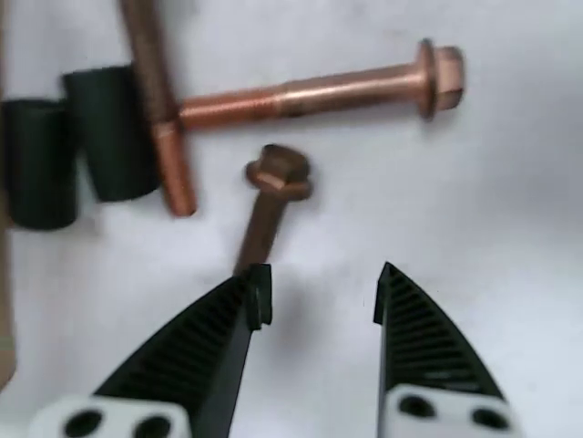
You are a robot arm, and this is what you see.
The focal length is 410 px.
Pixel (299, 375) lies at roughly 6.5 inches from the camera.
Seen from the camera, pixel (210, 233) lies at a depth of 5.6 inches.
Seen from the camera, pixel (416, 279) lies at a depth of 5.8 inches.
In the real scene, pixel (416, 279) and pixel (272, 214) are separated by 2.3 inches, point to point.
